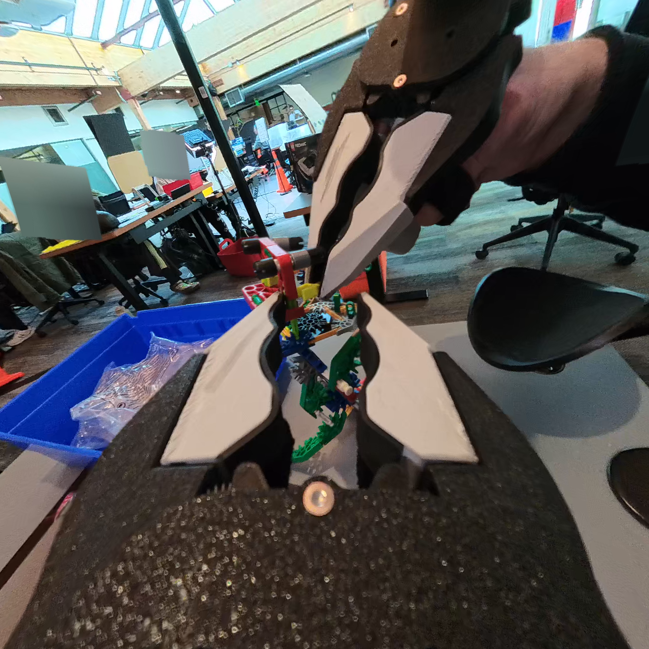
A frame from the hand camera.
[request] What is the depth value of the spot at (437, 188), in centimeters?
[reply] 13.3cm.
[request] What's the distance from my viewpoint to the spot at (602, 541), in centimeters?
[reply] 17.3cm.
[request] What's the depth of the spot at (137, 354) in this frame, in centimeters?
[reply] 45.4cm.
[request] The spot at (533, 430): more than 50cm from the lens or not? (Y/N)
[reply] N.
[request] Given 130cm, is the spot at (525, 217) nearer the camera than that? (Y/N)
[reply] N.
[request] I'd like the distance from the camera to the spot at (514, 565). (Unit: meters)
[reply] 0.043m.
